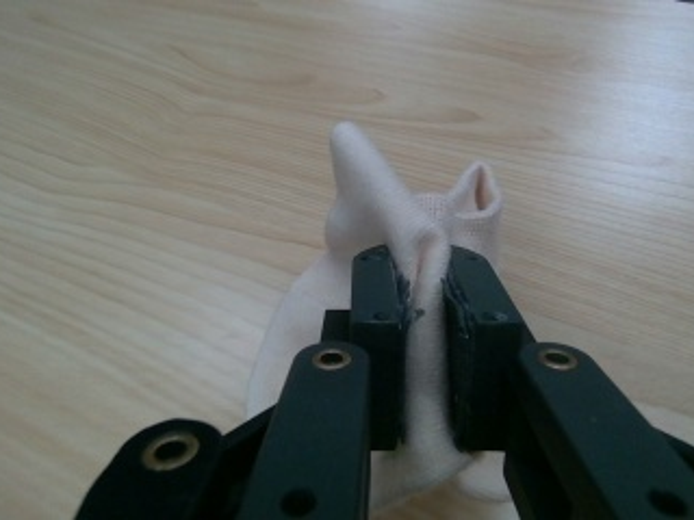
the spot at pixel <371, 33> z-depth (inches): 10.7
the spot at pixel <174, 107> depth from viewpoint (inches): 9.9
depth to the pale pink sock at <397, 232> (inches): 4.2
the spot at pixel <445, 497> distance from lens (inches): 4.5
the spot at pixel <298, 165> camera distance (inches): 8.5
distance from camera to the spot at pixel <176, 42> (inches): 11.4
